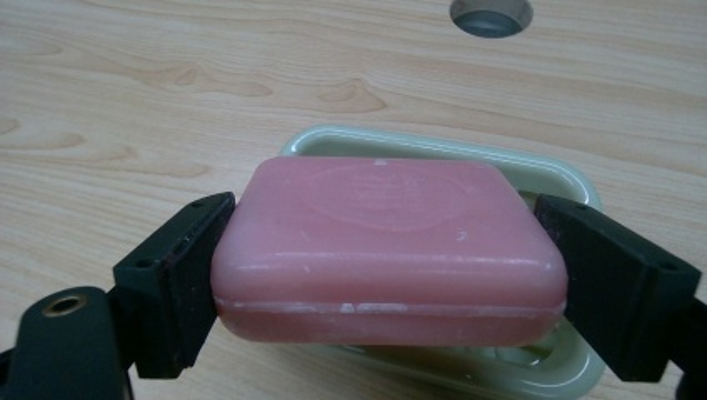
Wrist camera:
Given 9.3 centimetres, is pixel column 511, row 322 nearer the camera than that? Yes.
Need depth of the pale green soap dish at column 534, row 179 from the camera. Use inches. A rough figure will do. 5 inches.
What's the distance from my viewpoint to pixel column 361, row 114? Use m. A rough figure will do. 0.20 metres.
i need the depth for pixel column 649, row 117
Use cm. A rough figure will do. 18 centimetres.
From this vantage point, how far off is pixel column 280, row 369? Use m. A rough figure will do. 0.14 metres.
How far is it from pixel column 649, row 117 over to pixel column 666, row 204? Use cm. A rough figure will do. 5 centimetres.
